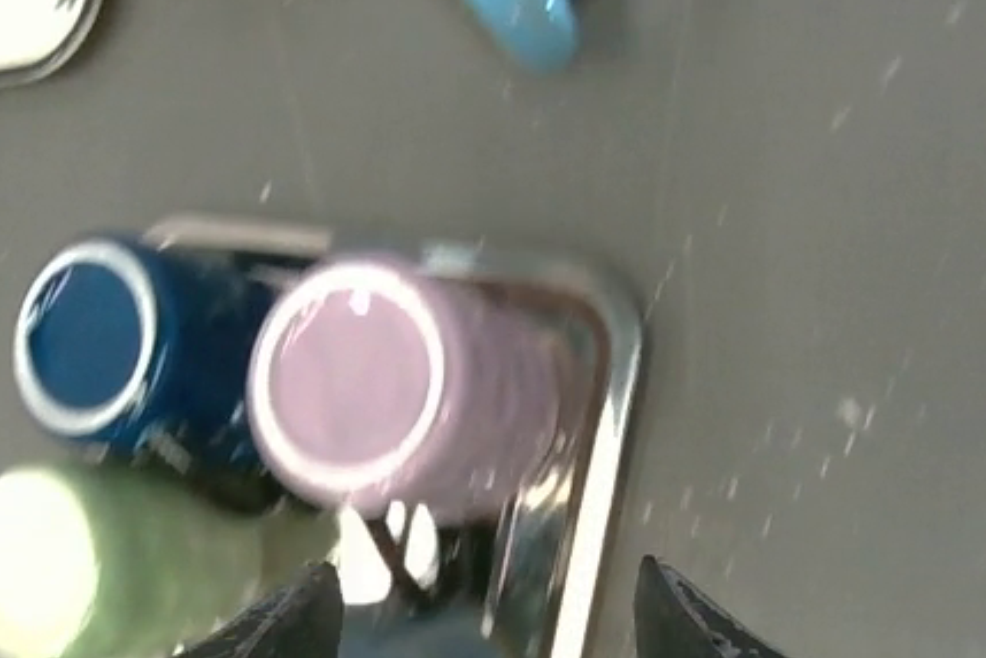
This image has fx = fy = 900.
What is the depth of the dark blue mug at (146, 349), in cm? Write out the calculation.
Actual size ≈ 7.9 cm
Opposite edges: (124, 457), (168, 252)
Apparent size = √((168 − 124)² + (457 − 252)²) = 210 px
Distance from the camera = focal length × actual size ÷ apparent size = 900 × 7.9 ÷ 210 = 33.9 cm
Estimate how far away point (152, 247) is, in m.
0.339
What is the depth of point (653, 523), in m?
0.340
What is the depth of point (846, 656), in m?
0.313
